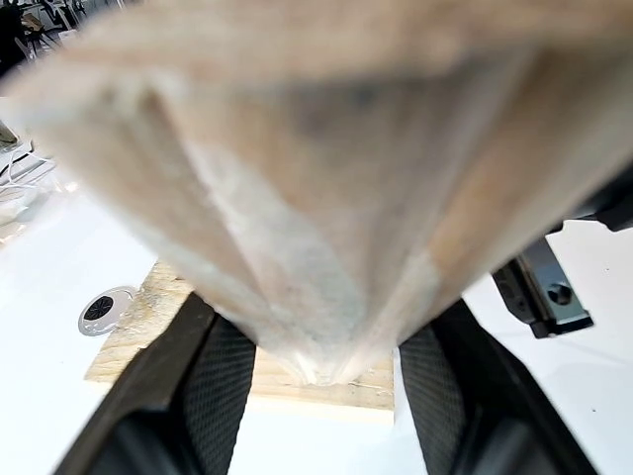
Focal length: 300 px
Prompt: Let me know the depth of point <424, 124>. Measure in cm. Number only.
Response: 4.2

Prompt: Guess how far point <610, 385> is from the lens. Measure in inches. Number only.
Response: 7.7

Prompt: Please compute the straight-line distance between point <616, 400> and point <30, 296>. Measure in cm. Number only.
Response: 49.0

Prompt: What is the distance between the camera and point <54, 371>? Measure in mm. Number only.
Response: 238

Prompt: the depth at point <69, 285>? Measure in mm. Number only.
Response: 298

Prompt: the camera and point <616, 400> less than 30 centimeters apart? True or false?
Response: True

